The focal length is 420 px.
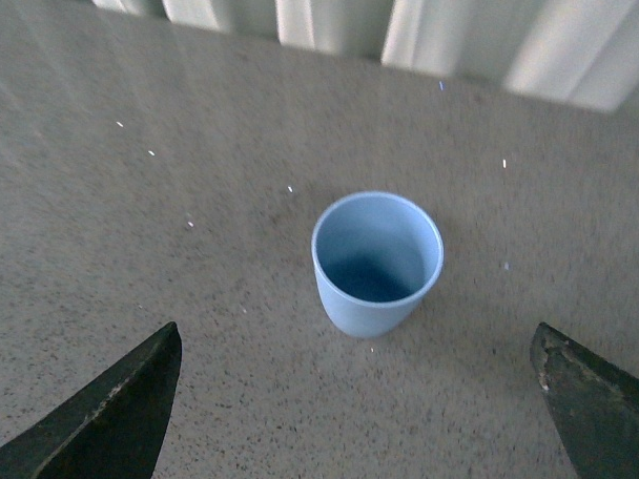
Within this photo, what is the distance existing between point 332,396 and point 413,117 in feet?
1.011

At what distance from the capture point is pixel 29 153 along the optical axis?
1.386 feet

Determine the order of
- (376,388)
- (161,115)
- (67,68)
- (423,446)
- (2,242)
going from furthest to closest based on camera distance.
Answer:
(67,68) > (161,115) > (2,242) > (376,388) > (423,446)

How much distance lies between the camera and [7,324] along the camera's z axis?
327 millimetres

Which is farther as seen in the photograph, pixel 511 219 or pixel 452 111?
pixel 452 111

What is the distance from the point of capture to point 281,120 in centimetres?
45.7

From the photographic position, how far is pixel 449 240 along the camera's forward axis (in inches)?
14.90

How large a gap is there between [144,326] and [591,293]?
368mm

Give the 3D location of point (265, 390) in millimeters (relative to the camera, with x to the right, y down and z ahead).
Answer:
(-40, 112, 306)

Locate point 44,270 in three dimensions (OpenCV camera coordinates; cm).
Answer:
(-23.5, 2.7, 35.2)

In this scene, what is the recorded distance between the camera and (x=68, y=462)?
0.195ft

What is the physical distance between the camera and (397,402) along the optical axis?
304 mm

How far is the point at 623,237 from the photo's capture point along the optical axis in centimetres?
38.1

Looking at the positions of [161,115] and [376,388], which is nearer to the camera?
[376,388]

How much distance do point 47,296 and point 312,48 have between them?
1.308 feet

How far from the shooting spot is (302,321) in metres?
0.334

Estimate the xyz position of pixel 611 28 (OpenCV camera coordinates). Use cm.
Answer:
(26.6, -19.2, 38.8)

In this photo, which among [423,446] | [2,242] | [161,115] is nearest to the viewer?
[423,446]

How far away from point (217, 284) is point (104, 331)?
0.310ft

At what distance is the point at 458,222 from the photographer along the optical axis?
388 mm

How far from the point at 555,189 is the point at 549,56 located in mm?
142

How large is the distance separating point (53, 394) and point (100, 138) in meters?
0.261

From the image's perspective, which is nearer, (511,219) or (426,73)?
(511,219)
